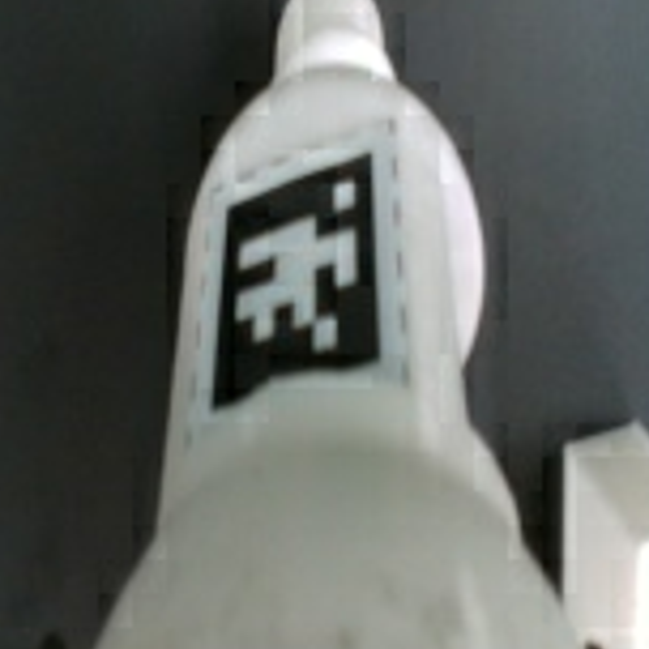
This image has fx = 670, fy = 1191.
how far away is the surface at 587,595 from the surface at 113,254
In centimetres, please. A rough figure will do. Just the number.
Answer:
13
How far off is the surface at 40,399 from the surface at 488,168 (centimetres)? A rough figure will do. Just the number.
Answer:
11
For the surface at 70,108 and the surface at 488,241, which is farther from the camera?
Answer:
surface at 488,241
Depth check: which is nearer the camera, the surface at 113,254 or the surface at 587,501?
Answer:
surface at 113,254
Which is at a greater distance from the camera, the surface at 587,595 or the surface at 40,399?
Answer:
surface at 587,595
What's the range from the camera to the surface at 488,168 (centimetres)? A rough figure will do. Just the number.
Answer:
16
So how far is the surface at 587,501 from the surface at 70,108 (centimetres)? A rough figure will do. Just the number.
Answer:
13
